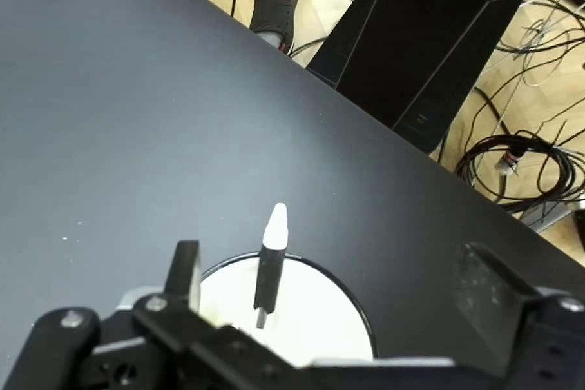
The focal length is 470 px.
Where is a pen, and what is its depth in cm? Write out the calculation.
Position in the image: (274, 238)
Edge pixels: (259, 328), (281, 203)
Span in pixels = sqrt((281 - 259)^2 + (328 - 203)^2) = 127 px
True span ≈ 5.8 cm
Distance = focal length * true span / span in pixels = 470 * 5.8 / 127 = 21.5 cm
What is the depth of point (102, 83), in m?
0.35
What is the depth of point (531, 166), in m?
1.20
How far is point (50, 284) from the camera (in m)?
0.29
